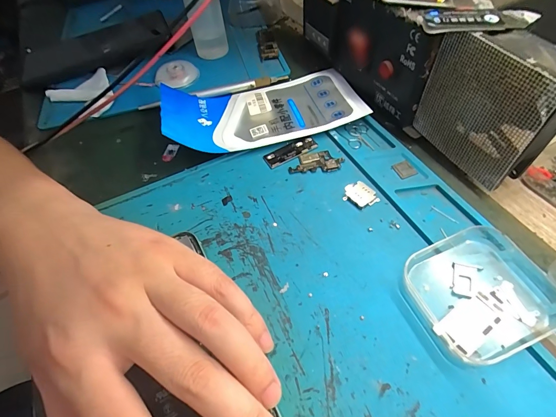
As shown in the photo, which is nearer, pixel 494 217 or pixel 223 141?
pixel 494 217

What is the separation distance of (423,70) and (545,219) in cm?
12.8

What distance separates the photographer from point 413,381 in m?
0.163

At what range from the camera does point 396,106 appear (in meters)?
0.252

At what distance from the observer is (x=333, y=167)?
0.247 meters

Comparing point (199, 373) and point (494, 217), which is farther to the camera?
point (494, 217)

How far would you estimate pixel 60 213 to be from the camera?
0.582ft

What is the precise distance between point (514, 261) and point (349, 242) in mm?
95

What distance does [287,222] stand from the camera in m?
0.227

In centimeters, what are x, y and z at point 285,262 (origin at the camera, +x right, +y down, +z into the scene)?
(0.4, 3.4, 20.7)

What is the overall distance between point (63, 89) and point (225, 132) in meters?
0.190

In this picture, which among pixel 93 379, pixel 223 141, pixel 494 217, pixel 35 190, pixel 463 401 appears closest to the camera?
pixel 93 379

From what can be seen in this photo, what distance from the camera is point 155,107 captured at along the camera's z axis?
0.308 metres

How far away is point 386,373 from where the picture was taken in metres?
0.166

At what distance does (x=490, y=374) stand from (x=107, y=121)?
1.125 feet

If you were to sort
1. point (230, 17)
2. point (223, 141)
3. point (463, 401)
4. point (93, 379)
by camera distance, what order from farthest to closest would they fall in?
point (230, 17) > point (223, 141) > point (463, 401) > point (93, 379)

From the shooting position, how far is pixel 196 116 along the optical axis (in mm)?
286

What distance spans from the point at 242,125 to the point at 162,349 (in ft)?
0.633

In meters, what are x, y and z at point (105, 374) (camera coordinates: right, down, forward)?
(-0.071, 0.068, 0.134)

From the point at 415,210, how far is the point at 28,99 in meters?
0.402

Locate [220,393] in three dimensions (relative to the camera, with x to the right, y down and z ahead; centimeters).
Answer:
(-2.4, 7.6, 13.4)

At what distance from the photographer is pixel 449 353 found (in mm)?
169

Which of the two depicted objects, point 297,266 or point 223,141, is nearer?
point 297,266
